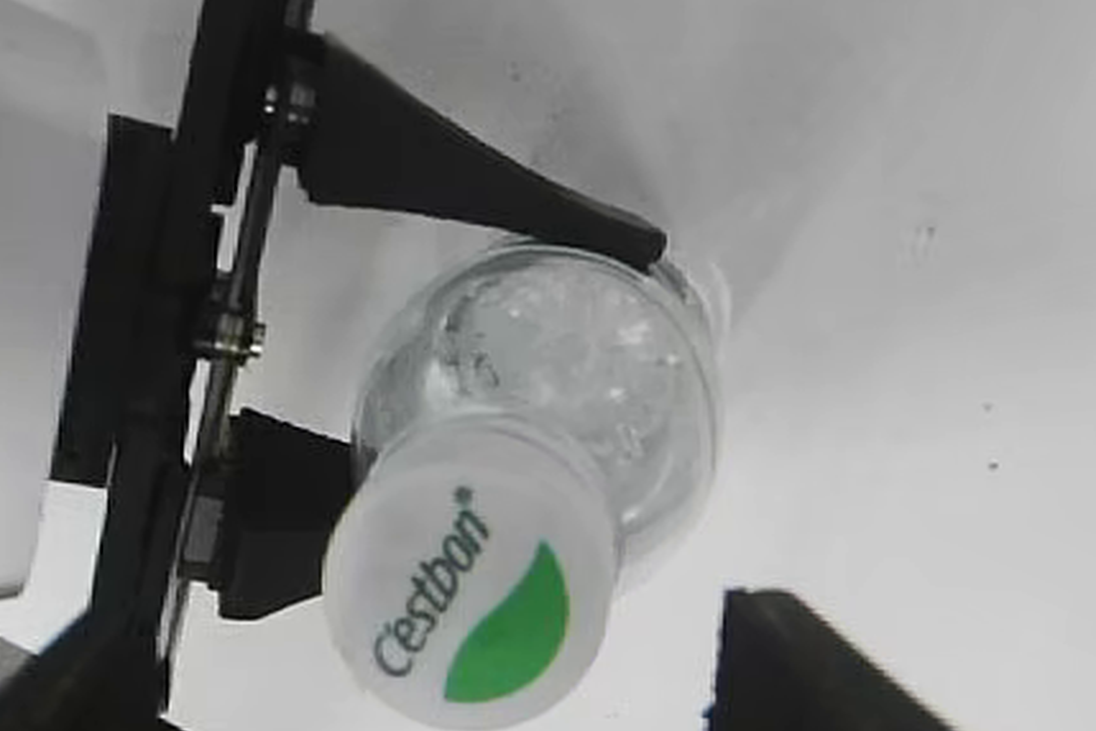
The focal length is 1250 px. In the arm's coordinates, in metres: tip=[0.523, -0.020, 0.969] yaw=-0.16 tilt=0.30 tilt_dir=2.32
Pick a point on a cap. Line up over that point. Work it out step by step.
Cap: at (471, 573)
Where the gripper would land: (472, 626)
Offset right in the picture ≈ -0.001 m
Offset up in the picture ≈ 0.006 m
Picture right, in the arm's axes = (cos(yaw), sin(yaw)) = (cos(-0.16), sin(-0.16)) = (0.987, -0.159)
Picture up, in the arm's axes = (-sin(yaw), cos(yaw)) = (0.159, 0.987)
Move = offset right × picture right + offset up × picture up = -0.001 × (0.987, -0.159) + 0.006 × (0.159, 0.987) = (0.000, 0.006) m
New position = tip + move = (0.523, -0.020) + (0.000, 0.006) = (0.523, -0.014) m
Length of the move = √(0.000² + 0.006²) = 0.006 m
Lined up before the move (within 0.02 m)? 0.006 < 0.02, so yes
